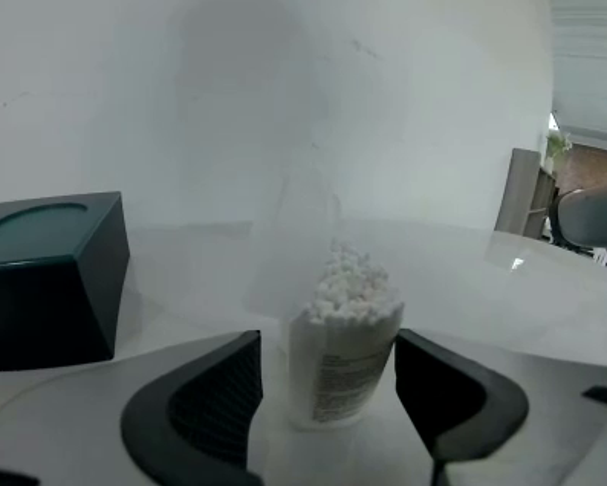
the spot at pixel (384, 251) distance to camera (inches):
12.2
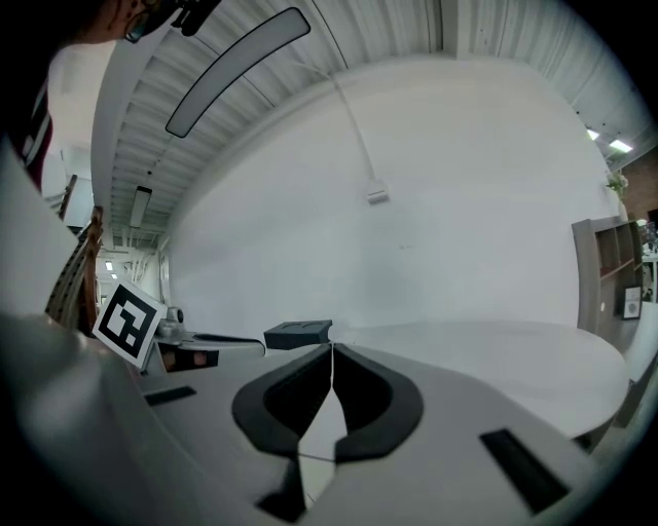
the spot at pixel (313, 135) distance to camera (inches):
29.7
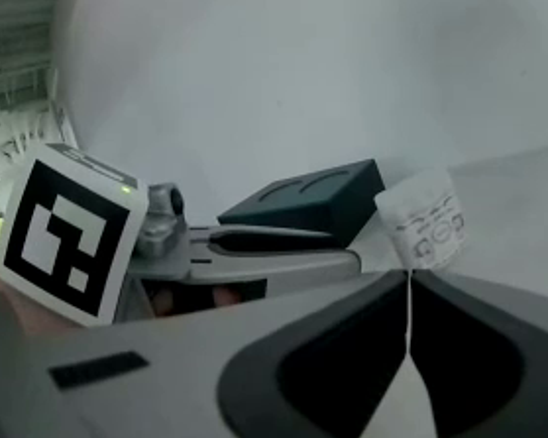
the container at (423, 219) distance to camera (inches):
9.1
